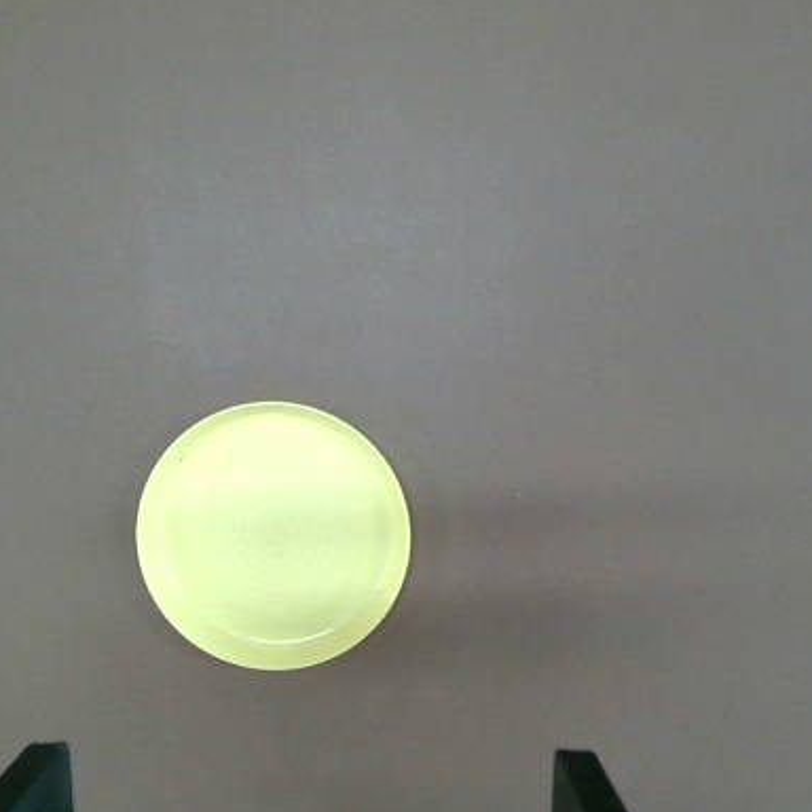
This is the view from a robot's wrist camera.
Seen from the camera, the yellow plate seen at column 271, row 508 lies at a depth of 22.3 in.
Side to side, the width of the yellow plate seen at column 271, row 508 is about 7.3 in.
